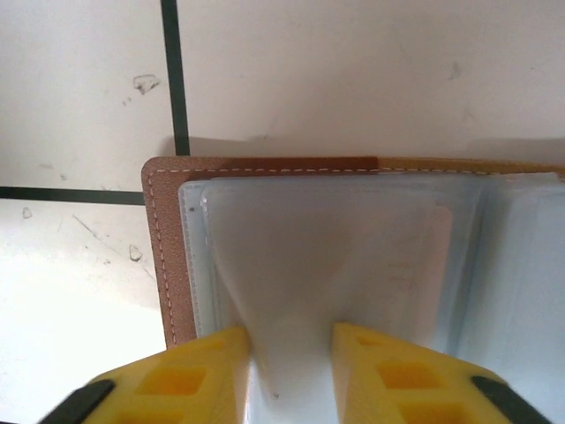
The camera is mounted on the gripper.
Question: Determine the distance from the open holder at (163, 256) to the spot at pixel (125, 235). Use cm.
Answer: Approximately 1.7 cm

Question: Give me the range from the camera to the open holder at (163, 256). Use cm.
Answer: Approximately 9.4 cm

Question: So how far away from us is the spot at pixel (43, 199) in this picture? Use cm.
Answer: Approximately 10.2 cm

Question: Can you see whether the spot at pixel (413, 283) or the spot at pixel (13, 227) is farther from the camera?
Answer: The spot at pixel (13, 227)

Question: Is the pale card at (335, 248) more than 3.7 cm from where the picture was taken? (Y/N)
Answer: Y

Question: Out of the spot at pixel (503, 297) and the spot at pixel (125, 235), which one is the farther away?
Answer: The spot at pixel (125, 235)

